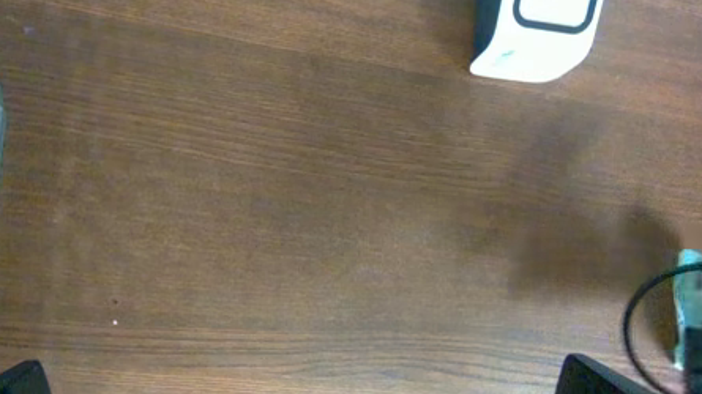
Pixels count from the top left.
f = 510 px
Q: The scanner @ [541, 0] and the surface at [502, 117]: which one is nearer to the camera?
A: The scanner @ [541, 0] is closest.
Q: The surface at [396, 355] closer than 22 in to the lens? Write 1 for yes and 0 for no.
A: 1
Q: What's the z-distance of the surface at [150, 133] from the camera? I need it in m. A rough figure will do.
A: It's 0.41 m away.
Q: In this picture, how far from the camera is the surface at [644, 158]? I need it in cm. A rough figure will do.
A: It's about 53 cm away.
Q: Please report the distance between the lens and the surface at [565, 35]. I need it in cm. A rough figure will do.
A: 44 cm.
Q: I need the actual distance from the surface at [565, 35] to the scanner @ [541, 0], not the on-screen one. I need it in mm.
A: About 35 mm.
